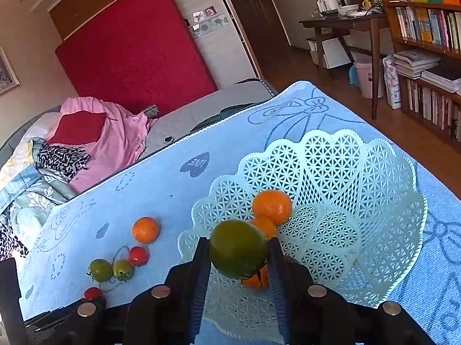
Teleop here, how wide is the green fruit so I can set the jaws in cm? Digits only. Answer: 2.7
how far is it the green fruit at (238, 249) to the pale lattice basket at (368, 202)
Give it in cm. Digits only. Answer: 16.3
What depth does the camera see the pale lattice basket at in cm? Digits only. Answer: 21.1
Report the depth value at the green fruit. Give it in cm. Digits only. Answer: 10.6
